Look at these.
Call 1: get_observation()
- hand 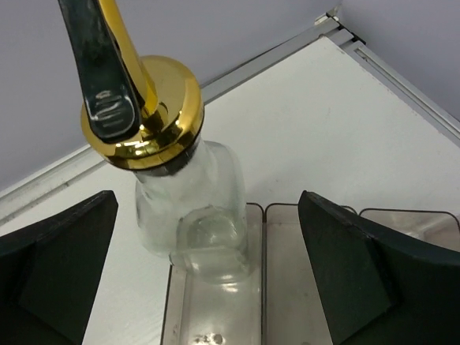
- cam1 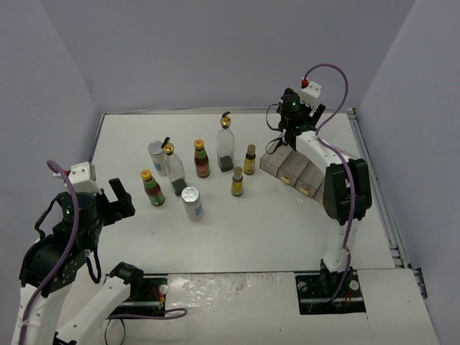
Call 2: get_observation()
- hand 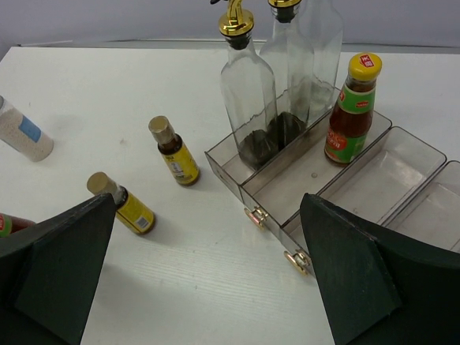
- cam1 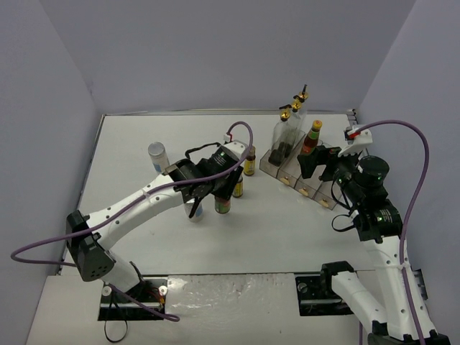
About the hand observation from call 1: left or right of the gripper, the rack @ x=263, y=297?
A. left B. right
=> B
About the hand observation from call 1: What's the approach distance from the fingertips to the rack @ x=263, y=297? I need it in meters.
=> 0.007 m.
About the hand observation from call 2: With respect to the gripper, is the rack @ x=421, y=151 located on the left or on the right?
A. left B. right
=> B
